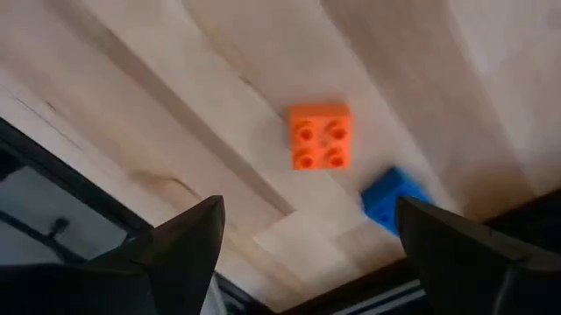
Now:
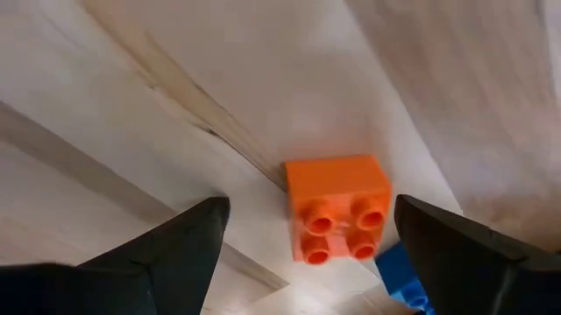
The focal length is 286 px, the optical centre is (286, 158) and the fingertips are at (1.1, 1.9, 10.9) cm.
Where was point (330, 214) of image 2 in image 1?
[312, 129]
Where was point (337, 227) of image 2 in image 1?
[318, 141]
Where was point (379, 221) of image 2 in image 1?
[345, 136]
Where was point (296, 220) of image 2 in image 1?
[293, 140]
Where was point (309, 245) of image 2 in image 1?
[299, 154]
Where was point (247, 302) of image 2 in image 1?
[265, 225]
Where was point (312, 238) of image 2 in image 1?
[302, 149]
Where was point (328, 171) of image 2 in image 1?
[314, 109]
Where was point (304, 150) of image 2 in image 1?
[301, 97]
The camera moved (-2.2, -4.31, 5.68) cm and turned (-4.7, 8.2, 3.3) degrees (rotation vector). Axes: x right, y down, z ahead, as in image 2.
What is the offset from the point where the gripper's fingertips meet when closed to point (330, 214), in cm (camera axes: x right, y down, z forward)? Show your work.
In image 1: (312, 129)
Lens distortion: small
Corrected for the turn = (312, 129) rotated by (4.7, -8.2, -3.3) degrees = (269, 105)
Shift in y = 105 - 214 = -109 px
Pixels from centre = 105 - 158 = -53 px
Depth = (focal length * move down - pixels from centre * move ahead) / shift = (286 * (-4.31) - (-53) * 5.68) / (-109) = (-1232.66 - (-301.04)) / (-109) = -931.62 / (-109) = 8.5 cm
Right of the camera = (x - centre x) * depth / focal length = (330 - 286) * 8.5 / 286 = 1.3 cm
Down from the camera = (y - centre y) * depth / focal length = (214 - 158) * 8.5 / 286 = 1.7 cm
From the fingertips = (right, down, depth) - fingertips = (1.3, 1.7, 8.5) - (1.1, 1.9, 10.9) = (0.2, -0.2, -2.4) cm
Between the fingers? yes
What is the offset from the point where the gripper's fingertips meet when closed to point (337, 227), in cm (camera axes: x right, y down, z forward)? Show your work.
In image 1: (318, 141)
Lens distortion: small
Corrected for the turn = (318, 141) rotated by (4.7, -8.2, -3.3) degrees = (275, 117)
Shift in y = 117 - 227 = -110 px
Pixels from centre = 117 - 158 = -41 px
Depth = (focal length * move down - pixels from centre * move ahead) / shift = (286 * (-4.31) - (-41) * 5.68) / (-110) = (-1232.66 - (-232.88)) / (-110) = -999.78 / (-110) = 9.1 cm
Right of the camera = (x - centre x) * depth / focal length = (337 - 286) * 9.1 / 286 = 1.6 cm
Down from the camera = (y - centre y) * depth / focal length = (227 - 158) * 9.1 / 286 = 2.2 cm
From the fingertips = (right, down, depth) - fingertips = (1.6, 2.2, 9.1) - (1.1, 1.9, 10.9) = (0.5, 0.3, -1.8) cm
Between the fingers? yes
